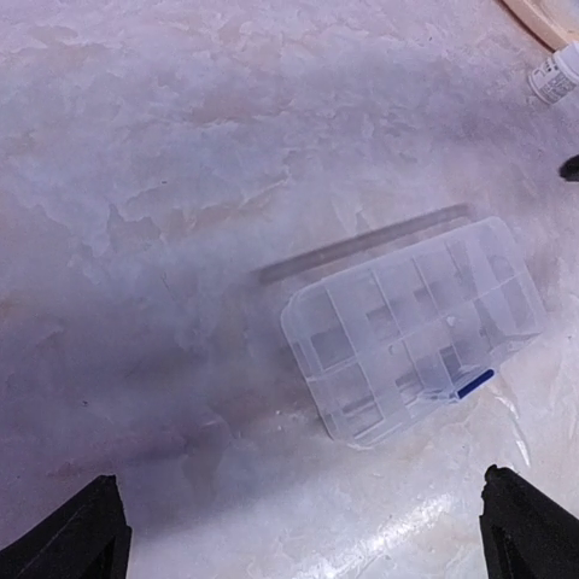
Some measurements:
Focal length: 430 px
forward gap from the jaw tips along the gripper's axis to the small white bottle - 10 inches
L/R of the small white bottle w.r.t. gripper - right
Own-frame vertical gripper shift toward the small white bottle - up
